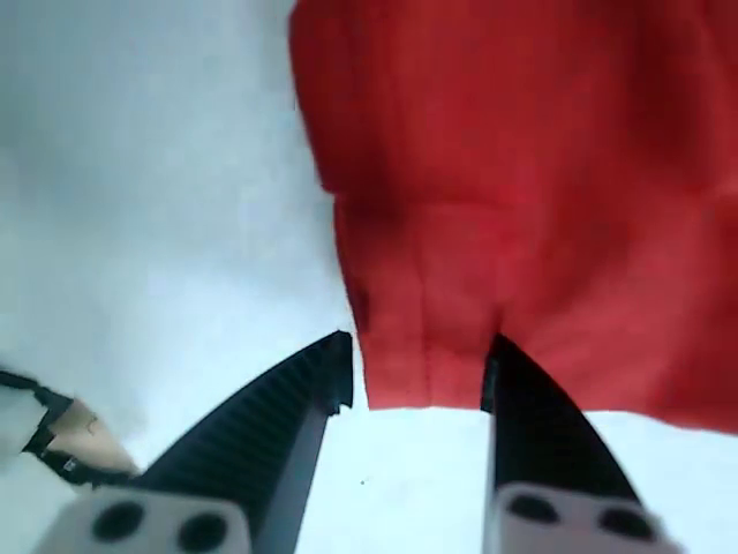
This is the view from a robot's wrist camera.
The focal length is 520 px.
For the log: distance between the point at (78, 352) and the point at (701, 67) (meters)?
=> 0.17 m
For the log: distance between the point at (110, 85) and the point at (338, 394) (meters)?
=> 0.09 m
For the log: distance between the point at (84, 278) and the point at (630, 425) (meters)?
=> 0.15 m
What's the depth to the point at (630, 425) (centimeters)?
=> 14 cm
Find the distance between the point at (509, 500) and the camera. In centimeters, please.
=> 8 cm
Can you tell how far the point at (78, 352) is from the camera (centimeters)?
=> 16 cm
